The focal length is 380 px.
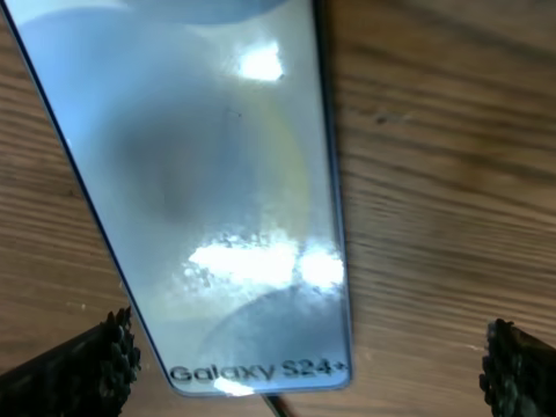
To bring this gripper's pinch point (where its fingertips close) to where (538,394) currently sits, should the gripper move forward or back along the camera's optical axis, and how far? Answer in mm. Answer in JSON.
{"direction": "back", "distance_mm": 22}

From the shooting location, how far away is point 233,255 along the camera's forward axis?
0.404 ft

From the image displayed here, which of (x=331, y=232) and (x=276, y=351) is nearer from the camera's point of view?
(x=331, y=232)

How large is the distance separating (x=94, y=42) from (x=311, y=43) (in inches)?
2.11

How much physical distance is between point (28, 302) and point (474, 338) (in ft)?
0.61

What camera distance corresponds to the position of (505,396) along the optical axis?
0.09m

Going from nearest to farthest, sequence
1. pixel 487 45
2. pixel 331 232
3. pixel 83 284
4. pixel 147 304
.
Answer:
pixel 487 45 → pixel 331 232 → pixel 147 304 → pixel 83 284

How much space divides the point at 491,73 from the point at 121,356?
0.387 feet

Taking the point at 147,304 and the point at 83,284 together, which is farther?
the point at 83,284

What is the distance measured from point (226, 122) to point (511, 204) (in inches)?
3.53

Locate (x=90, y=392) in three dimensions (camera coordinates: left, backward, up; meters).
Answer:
(0.040, -0.085, -0.040)

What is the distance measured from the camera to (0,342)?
0.19 metres

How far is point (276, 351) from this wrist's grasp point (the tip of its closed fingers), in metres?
0.05

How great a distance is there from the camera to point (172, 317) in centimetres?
13.9

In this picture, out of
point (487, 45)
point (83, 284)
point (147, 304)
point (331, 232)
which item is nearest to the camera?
point (487, 45)

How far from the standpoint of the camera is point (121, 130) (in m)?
0.11

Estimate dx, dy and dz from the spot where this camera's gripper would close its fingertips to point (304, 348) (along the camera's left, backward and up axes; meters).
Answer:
(-0.002, -0.045, -0.018)

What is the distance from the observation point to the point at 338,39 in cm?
9.7

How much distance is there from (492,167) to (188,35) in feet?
0.30

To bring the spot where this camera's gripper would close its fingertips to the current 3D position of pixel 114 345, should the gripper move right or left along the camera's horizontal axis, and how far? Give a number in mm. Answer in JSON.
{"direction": "left", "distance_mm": 46}

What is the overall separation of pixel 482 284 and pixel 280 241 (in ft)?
0.24

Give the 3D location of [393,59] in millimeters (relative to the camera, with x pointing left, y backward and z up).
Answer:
(-30, -97, 39)

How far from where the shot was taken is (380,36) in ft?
0.31

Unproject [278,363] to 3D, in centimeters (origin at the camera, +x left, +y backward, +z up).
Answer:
(0.0, -14.4, -5.9)

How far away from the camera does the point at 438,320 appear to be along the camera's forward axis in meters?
0.14

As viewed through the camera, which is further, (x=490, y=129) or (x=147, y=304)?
(x=147, y=304)

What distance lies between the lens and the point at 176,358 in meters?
0.15
